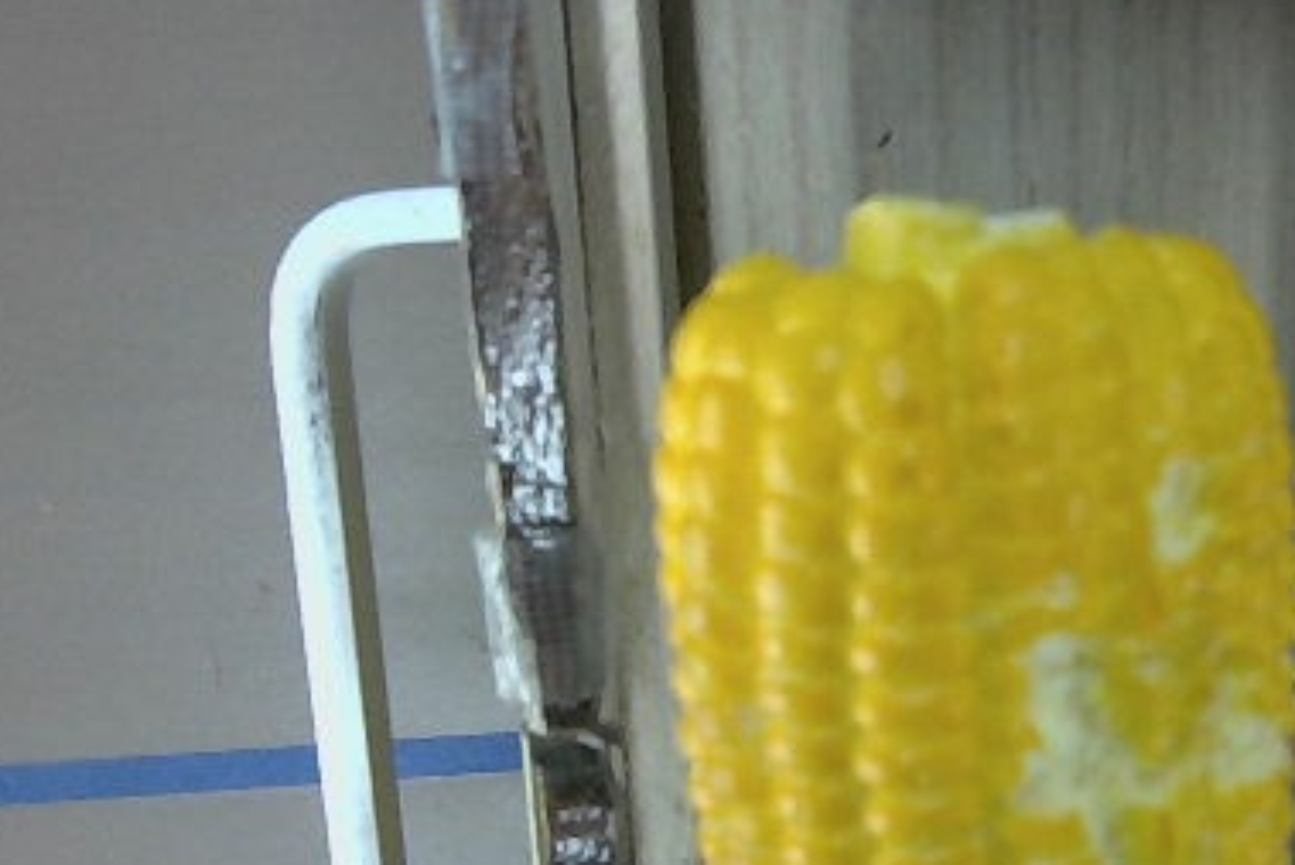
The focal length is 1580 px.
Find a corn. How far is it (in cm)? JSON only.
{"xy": [975, 494], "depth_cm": 10.9}
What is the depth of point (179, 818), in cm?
38.3
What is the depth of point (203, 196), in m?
0.36
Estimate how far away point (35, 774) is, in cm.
37.9
